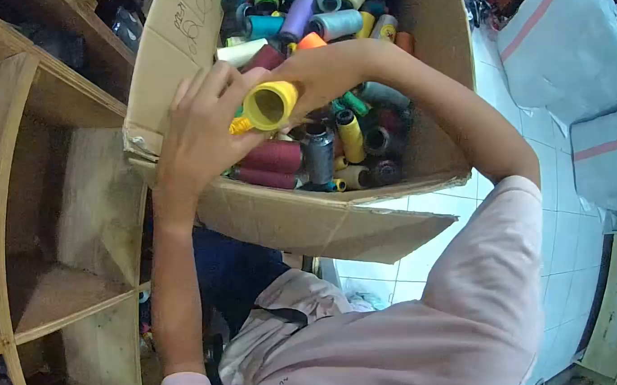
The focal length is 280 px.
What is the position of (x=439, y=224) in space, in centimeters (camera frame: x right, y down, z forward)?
(16.4, 4.1, 31.6)

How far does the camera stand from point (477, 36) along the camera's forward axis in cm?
124.5

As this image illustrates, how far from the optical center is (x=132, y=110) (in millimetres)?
284

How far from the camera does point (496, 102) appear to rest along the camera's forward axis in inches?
44.96

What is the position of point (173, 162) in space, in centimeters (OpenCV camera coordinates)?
(-13.0, -2.8, 24.5)

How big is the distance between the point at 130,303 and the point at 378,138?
22.95 inches

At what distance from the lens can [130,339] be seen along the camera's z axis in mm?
428

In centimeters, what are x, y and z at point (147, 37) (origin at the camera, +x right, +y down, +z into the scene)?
(-21.0, -21.0, 28.1)

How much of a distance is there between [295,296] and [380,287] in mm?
689

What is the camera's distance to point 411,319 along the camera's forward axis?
0.23 metres

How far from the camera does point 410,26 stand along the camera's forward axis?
0.51 meters

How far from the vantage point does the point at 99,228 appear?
1.430ft

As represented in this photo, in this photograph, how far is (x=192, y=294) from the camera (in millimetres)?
283

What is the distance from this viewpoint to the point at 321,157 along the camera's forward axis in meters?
0.49
